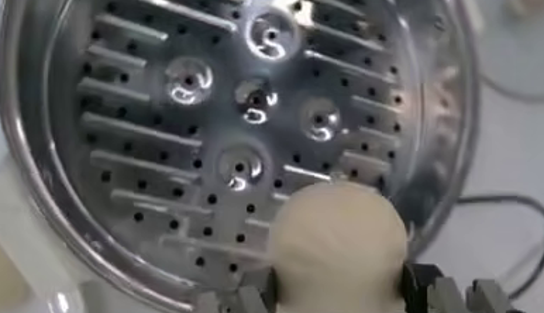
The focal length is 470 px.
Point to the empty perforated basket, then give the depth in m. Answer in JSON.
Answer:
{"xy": [237, 102], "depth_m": 0.352}

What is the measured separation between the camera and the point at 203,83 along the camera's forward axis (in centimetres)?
34.9

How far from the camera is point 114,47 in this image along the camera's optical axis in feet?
1.11

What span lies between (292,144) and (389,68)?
0.10 metres

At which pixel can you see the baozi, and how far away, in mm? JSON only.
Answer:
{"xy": [338, 248], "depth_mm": 215}

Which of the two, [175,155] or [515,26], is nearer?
[175,155]

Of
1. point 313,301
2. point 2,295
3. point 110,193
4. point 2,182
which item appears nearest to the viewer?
point 313,301

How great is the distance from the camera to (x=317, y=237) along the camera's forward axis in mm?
221

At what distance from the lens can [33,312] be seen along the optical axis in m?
0.45

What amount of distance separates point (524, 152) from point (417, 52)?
31.0 centimetres

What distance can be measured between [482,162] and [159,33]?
16.48 inches

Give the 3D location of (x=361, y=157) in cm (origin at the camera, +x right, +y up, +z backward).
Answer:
(7.2, -0.1, -36.6)

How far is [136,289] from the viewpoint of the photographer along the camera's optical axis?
270 millimetres

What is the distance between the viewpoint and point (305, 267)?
21.7 cm

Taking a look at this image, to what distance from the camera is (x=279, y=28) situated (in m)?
0.36

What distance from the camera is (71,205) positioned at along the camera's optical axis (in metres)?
0.31

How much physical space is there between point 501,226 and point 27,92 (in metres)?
0.53

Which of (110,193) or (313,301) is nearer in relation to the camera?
(313,301)

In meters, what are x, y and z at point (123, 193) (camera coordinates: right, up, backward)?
(-0.103, -0.026, -0.336)
